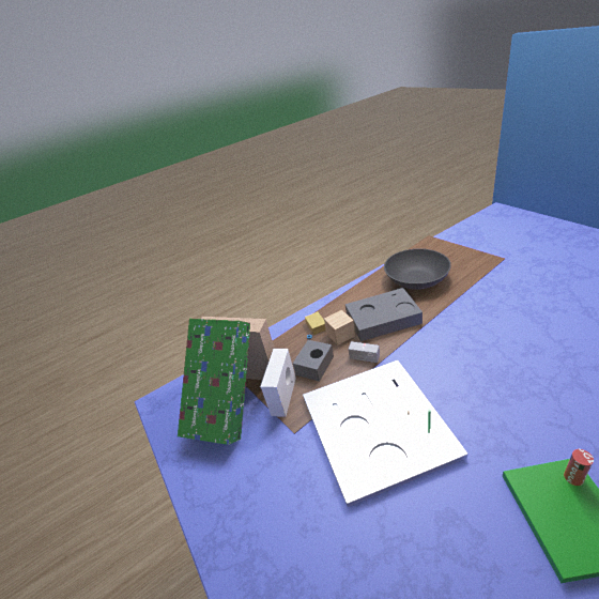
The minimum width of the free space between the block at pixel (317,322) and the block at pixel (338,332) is 1 cm.
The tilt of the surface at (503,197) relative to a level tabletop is 89°.
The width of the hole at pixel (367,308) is 3 cm.
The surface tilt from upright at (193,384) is 46°.
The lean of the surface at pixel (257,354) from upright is 0°.
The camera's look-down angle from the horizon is 36°.
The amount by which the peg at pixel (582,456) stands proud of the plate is 5 cm.
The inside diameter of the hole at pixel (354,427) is 5 cm.
